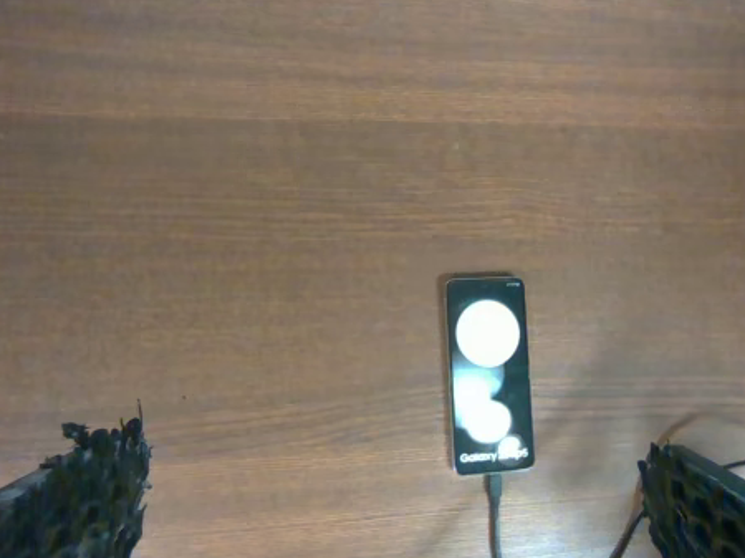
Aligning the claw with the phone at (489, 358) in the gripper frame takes 7.1 cm to the right and 19.2 cm down.
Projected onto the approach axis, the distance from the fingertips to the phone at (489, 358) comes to 31.4 cm.
